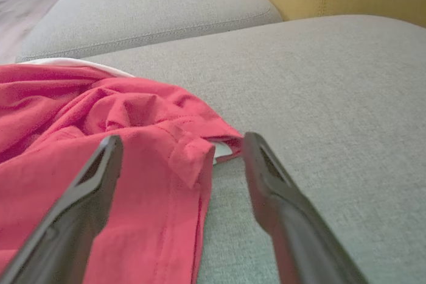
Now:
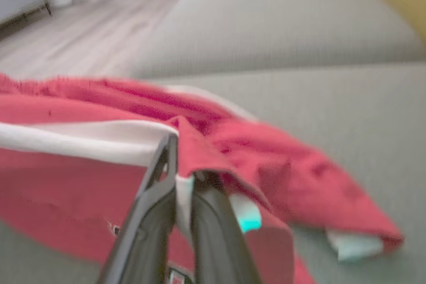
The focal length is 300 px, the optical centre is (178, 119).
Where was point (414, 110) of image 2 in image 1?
[262, 53]
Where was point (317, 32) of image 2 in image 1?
[192, 9]
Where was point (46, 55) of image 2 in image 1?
out of view
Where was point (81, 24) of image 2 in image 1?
out of view
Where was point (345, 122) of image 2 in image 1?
[209, 70]
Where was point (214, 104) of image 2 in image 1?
[84, 64]
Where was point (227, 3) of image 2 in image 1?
out of view
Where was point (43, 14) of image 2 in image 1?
out of view
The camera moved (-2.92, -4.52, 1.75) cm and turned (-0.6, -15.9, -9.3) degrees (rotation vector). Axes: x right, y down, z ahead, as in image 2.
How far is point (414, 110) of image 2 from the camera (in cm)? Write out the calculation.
Match in image 1: (262, 53)
Lens distortion: too large to triangulate
Estimated depth ≈ 27.6 cm
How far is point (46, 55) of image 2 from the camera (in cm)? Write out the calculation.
Match in image 1: out of view, so can't triangulate
Estimated depth ≈ 189.4 cm
